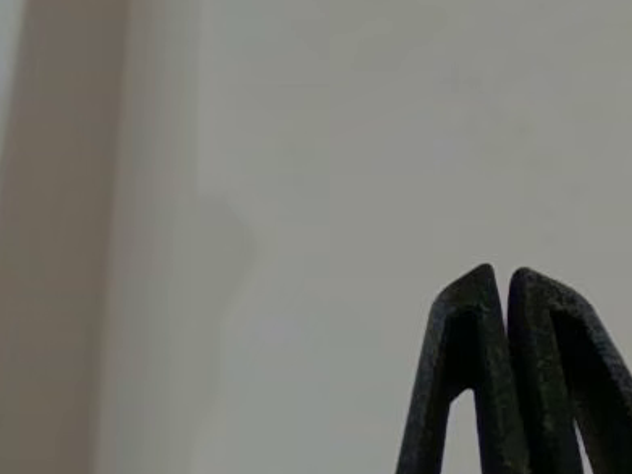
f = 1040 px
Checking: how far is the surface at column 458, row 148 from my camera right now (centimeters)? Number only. 28.4
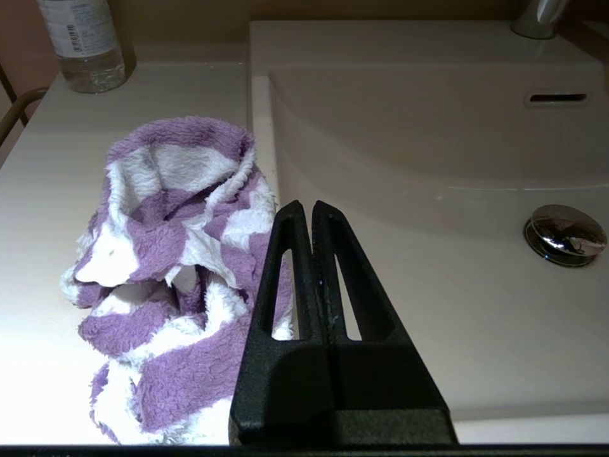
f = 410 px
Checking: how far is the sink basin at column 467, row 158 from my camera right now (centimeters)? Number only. 45.4
